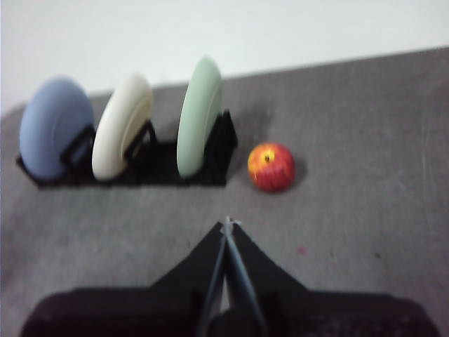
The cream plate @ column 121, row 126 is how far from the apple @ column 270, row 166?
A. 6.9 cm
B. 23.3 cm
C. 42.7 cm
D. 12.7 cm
B.
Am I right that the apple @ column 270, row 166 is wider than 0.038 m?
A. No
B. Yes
B.
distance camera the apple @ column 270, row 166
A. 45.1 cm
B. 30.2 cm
A.
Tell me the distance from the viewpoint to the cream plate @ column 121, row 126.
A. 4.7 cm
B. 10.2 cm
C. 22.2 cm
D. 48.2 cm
D.
